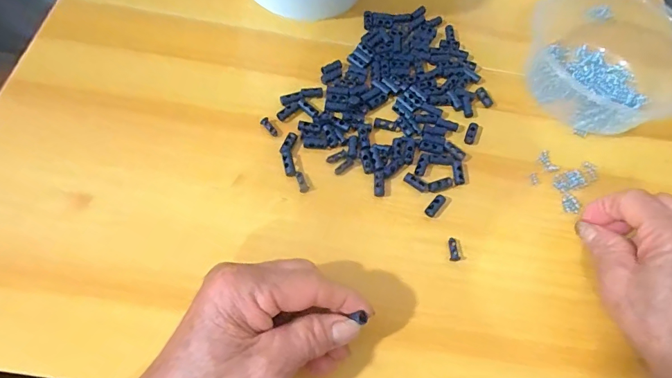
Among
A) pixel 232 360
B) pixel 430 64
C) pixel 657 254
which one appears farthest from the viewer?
pixel 430 64

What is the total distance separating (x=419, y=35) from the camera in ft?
1.203

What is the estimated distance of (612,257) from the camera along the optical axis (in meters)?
0.262

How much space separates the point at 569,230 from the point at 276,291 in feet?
0.752

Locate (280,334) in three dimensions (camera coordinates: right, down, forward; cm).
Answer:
(-2.8, 7.5, 20.7)

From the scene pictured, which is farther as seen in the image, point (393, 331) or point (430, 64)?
point (430, 64)

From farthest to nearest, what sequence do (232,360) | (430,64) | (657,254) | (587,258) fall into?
1. (430,64)
2. (587,258)
3. (657,254)
4. (232,360)

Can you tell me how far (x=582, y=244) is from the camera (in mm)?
296

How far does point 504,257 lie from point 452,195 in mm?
58

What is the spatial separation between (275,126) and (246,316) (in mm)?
163

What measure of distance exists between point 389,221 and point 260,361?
0.453 feet

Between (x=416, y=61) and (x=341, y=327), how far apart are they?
0.239 meters

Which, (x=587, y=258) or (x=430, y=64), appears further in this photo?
(x=430, y=64)

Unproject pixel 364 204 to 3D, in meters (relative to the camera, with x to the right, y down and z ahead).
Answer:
(0.021, 0.012, 0.296)

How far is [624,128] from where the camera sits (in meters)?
0.340

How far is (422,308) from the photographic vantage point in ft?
0.879

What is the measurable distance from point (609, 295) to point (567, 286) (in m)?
0.032

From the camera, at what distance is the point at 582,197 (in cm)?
31.4

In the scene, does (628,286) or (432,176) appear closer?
(628,286)

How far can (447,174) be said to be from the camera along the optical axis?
31.0 cm

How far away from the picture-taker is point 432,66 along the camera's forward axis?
0.354 meters

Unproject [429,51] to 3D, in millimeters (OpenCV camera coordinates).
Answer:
(84, -123, 360)

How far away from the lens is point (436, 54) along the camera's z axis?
0.360 meters
